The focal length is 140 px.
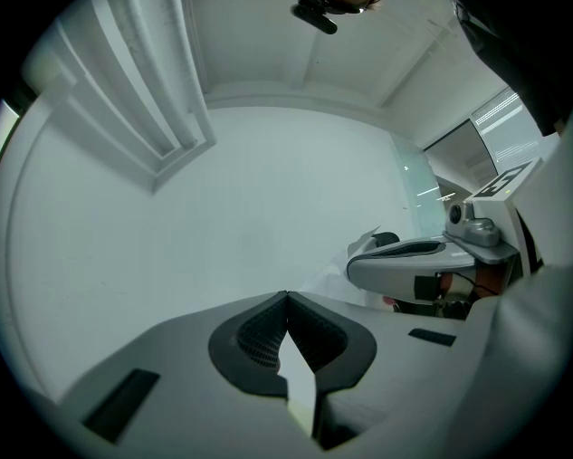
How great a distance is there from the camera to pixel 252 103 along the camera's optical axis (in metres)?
1.17

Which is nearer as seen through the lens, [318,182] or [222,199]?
[222,199]

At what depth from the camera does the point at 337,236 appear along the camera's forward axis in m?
1.02

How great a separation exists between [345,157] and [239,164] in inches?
39.28

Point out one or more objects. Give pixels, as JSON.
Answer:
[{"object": "sheet", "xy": [337, 282]}]

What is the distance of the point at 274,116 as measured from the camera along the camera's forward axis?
1.17 metres

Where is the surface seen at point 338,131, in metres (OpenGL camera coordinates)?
(0.566, 1.079, -1.255)

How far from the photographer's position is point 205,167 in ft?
3.15

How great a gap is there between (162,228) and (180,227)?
16.6 centimetres

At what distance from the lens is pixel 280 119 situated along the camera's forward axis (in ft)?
3.83

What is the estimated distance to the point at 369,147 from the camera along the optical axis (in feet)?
4.26

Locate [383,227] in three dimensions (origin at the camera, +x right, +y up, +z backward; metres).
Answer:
(0.901, 0.015, -1.112)

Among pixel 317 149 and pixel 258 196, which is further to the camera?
pixel 317 149

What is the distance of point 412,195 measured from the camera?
4.219 ft

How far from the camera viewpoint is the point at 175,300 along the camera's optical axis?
0.75m

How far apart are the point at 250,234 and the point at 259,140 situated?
2.741 ft

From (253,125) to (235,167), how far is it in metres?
0.52
